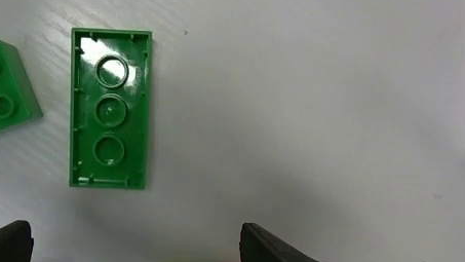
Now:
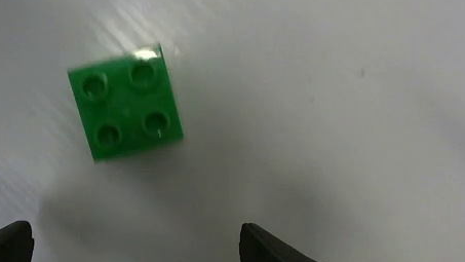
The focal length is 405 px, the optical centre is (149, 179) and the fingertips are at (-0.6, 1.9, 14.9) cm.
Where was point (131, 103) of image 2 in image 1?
out of view
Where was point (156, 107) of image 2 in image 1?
[0, 90]
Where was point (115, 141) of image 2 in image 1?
out of view
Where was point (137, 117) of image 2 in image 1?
out of view
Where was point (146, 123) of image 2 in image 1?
out of view
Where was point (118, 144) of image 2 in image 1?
out of view
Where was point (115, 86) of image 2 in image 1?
out of view
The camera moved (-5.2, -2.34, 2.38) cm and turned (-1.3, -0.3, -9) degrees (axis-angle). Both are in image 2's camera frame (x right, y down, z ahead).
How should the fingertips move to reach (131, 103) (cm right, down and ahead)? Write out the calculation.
In image 1: out of view, so can't triangulate
Depth ≈ 13.0 cm
Right of the camera = (x - centre x) * depth / focal length = (131 - 149) * 13.0 / 405 = -0.6 cm
Down from the camera = (y - centre y) * depth / focal length = (103 - 179) * 13.0 / 405 = -2.4 cm
Offset = (right, down, depth) - fingertips = (-0.6, -2.4, 13.0) - (-0.6, 1.9, 14.9) = (0.0, -4.3, -1.9) cm
Between the fingers? no
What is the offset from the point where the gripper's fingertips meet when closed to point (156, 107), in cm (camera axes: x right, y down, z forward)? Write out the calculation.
In image 1: (0, 90)
Lens distortion: small
Corrected for the turn = (0, 90) rotated by (1.3, 0.3, 9) degrees = (18, 58)
Parallax in x = 18 - 156 = -138 px
Pixels from centre = 18 - 149 = -131 px
Depth = (focal length * move right - pixels from centre * move ahead) / parallax = (405 * (-5.2) - (-131) * 2.38) / (-138) = (-2106 - (-311.78)) / (-138) = -1794.22 / (-138) = 13.0 cm
Right of the camera = (x - centre x) * depth / focal length = (156 - 149) * 13.0 / 405 = 0.2 cm
Down from the camera = (y - centre y) * depth / focal length = (107 - 179) * 13.0 / 405 = -2.3 cm
Offset = (right, down, depth) - fingertips = (0.2, -2.3, 13.0) - (-0.6, 1.9, 14.9) = (0.8, -4.2, -1.9) cm
Between the fingers? no
